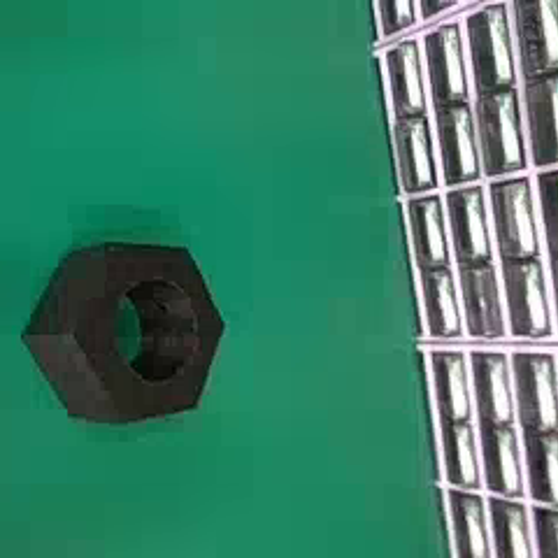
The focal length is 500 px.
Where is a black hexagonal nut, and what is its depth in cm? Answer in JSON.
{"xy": [89, 347], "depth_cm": 22.2}
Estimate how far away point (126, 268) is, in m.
0.24
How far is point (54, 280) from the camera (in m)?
0.26
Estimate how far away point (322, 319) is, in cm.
44.0
